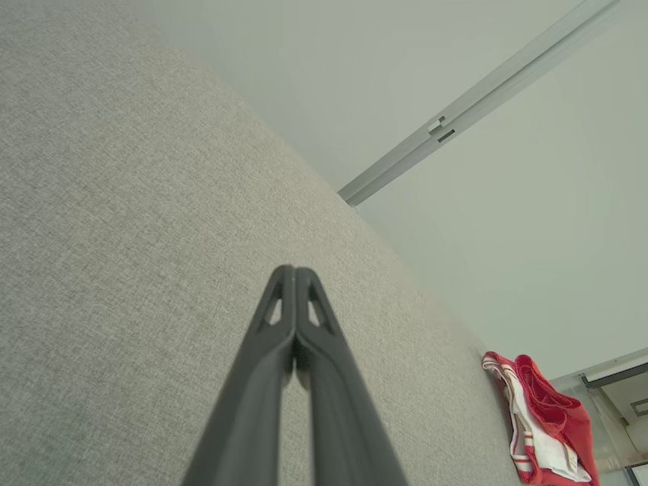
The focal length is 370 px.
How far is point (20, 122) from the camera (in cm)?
18.6
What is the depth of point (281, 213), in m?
0.317
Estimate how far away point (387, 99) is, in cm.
66.8
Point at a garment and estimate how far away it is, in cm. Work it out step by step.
Location: (552, 462)
Endpoints: (512, 439), (586, 415)
Size in pixels = √((586 - 512)² + (439 - 415)²) = 78 px
Physical size ≈ 9.3 cm
Depth = focal length × physical size / size in pixels = 370 × 9.3 / 78 = 44.1 cm
